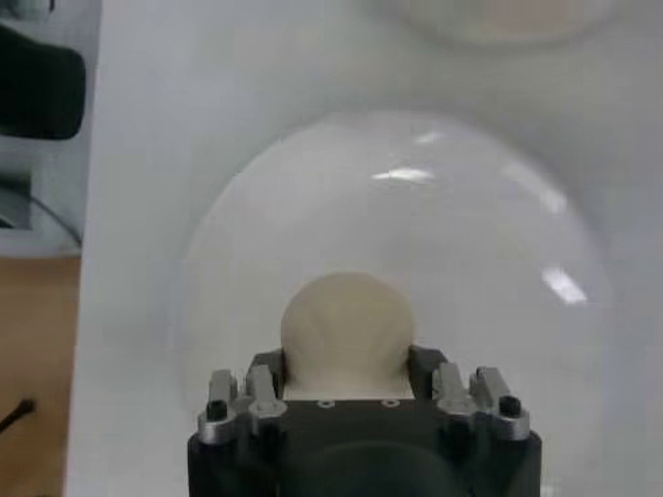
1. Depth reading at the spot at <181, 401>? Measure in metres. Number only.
0.297
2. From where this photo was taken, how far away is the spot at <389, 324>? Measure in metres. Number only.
0.223
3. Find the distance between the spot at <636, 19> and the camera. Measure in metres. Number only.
0.353
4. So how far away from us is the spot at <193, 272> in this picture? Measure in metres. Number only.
0.296
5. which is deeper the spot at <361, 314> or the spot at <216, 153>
spot at <216, 153>
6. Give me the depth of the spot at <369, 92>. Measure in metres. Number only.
0.336
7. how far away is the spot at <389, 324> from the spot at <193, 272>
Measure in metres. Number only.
0.143
